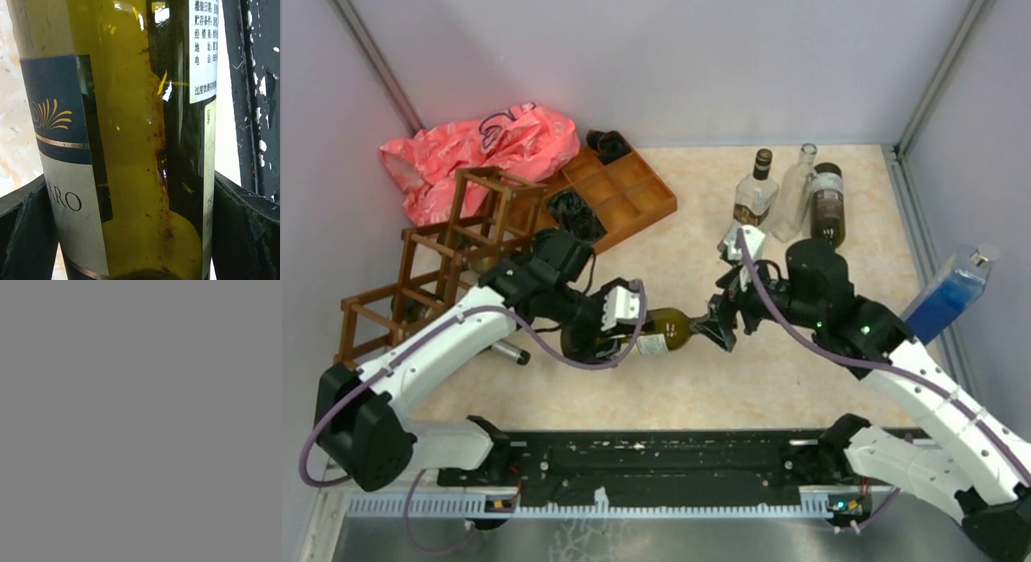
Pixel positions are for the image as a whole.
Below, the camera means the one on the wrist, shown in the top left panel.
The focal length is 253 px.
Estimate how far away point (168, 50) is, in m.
0.069
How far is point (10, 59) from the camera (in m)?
0.253
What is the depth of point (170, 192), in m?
0.082
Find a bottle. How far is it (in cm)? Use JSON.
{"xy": [134, 117], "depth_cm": 7.3}
